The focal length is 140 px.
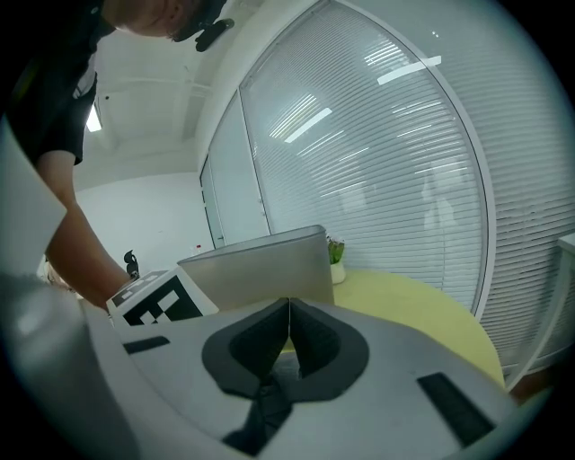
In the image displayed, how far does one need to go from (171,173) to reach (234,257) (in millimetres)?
3127

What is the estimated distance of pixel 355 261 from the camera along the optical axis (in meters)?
0.583

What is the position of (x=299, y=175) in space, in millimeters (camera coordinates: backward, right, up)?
(-705, 58, 297)

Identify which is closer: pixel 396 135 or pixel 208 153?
pixel 396 135

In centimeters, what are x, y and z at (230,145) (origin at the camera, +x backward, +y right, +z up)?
(-118.3, -59.1, 85.5)

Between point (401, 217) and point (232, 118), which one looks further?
point (232, 118)

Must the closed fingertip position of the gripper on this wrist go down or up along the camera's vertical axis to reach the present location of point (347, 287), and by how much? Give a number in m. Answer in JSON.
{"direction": "down", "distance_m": 0.157}

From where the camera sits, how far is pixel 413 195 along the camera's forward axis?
0.366m

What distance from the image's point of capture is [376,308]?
30.8 cm

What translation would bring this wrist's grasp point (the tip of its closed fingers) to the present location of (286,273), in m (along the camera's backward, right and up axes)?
(-0.108, 0.003, -0.017)

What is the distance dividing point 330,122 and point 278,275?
668 millimetres

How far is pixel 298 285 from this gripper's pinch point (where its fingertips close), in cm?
12.0

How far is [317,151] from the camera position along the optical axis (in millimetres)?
595

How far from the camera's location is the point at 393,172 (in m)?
0.396

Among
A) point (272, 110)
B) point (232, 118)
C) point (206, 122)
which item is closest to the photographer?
point (272, 110)

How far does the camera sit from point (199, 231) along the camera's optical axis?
2369 millimetres

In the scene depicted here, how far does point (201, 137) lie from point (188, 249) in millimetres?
2079

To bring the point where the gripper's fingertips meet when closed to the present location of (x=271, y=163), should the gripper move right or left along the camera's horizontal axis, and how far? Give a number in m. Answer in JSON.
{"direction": "left", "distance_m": 0.105}

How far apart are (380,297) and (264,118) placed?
117.2 cm

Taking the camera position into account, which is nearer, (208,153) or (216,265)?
(216,265)

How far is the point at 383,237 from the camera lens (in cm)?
47.7

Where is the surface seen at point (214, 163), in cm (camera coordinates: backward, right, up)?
(-159.6, -101.1, 91.4)

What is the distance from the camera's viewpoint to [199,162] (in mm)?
2194

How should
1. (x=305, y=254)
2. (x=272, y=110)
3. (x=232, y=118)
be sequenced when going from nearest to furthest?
(x=305, y=254)
(x=272, y=110)
(x=232, y=118)

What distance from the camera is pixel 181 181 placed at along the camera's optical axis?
7.258 ft

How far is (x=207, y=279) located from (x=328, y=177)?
604 millimetres

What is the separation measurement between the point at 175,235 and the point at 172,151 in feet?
5.920
